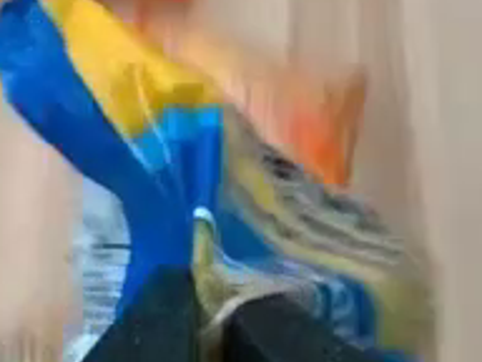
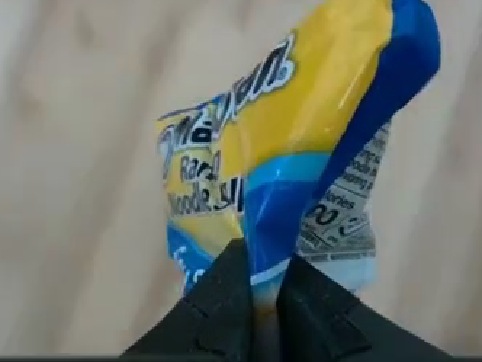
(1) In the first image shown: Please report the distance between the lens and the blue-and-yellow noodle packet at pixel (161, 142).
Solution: 12.0 cm
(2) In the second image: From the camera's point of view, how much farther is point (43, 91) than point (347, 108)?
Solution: 30.5 cm
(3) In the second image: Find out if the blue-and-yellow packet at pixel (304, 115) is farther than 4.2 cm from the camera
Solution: Yes
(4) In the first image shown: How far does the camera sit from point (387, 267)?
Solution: 13.3 cm
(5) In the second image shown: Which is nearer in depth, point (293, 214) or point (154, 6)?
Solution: Point (293, 214)
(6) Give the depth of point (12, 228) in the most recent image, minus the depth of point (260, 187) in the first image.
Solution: 25.1 cm
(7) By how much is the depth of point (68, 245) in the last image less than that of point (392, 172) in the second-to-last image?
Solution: 8.6 cm
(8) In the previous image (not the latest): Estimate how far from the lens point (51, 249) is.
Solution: 39.8 cm
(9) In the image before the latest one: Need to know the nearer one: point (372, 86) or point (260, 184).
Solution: Point (260, 184)
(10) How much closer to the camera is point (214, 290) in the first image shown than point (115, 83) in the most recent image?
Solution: 29.1 cm
